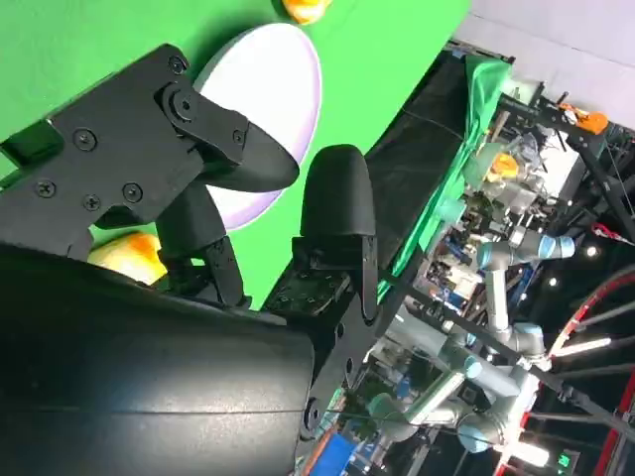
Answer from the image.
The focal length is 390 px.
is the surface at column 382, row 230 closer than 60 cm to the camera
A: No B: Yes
A: No

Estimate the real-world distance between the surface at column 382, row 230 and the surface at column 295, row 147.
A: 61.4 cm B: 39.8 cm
A: 61.4 cm

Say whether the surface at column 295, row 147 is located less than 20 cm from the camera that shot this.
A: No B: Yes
A: No

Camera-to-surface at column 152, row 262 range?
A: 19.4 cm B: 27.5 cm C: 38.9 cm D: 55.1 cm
B: 27.5 cm

